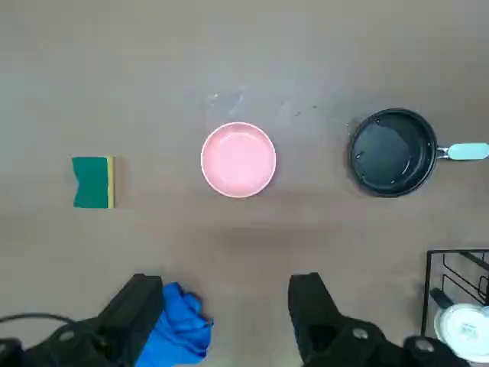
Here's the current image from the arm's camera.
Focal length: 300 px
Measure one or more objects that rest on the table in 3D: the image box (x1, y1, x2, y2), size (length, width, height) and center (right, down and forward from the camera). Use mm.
pink plate: [201, 122, 276, 198], [135, 133, 37], [-10, -45, 562] mm
green sponge: [73, 156, 114, 209], [97, 79, 29], [-293, -3, 583] mm

